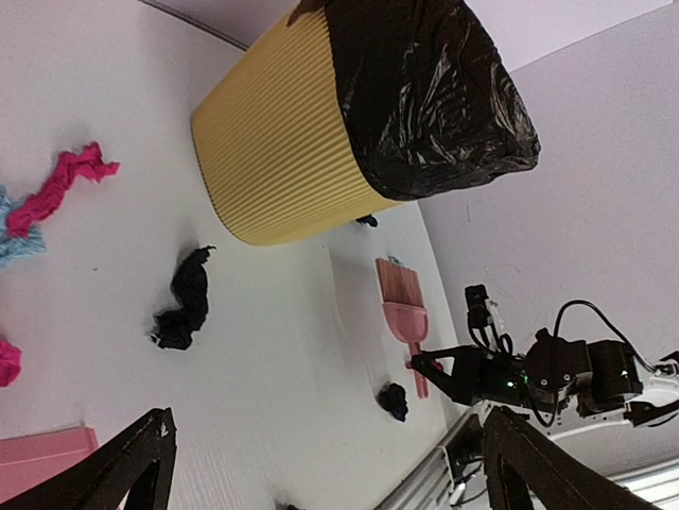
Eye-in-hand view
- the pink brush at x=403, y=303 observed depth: 48.1 centimeters
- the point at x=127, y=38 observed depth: 33.3 centimeters
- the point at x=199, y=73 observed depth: 41.6 centimeters
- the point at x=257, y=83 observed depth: 30.7 centimeters
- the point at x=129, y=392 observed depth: 23.5 centimeters
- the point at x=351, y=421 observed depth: 42.4 centimeters
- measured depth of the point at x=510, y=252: 79.3 centimeters
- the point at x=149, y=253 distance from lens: 29.2 centimeters
